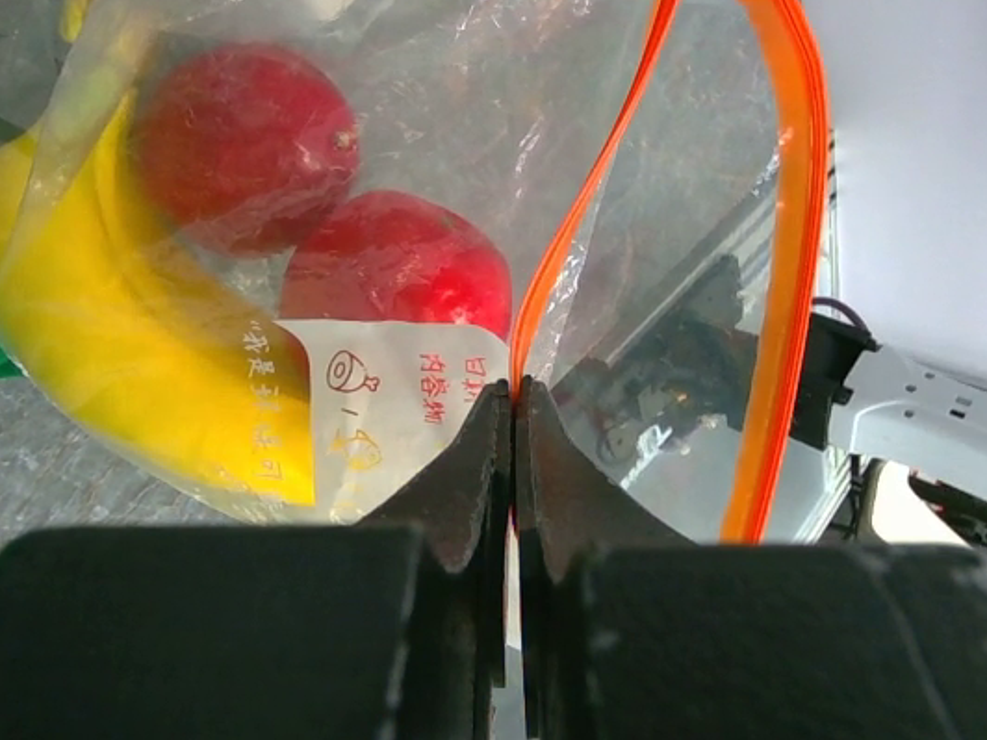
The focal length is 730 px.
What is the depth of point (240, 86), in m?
0.243
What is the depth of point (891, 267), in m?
0.782
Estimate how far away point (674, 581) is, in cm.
3.4
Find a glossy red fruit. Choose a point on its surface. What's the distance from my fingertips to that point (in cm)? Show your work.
Where the fingertips would meet: pixel (514, 396), depth ≈ 14.9 cm
Glossy red fruit: pixel (245, 154), depth ≈ 23.8 cm
Ahead = object depth - fingertip depth = 23.8 - 14.9 = 8.9 cm
Right of the fingertips ≈ -8.9 cm
Down from the fingertips ≈ -6.8 cm
Total distance = sqrt(ahead^2 + right^2 + down^2) = sqrt(8.9^2 + (-8.9)^2 + (-6.8)^2) = 14.3 cm
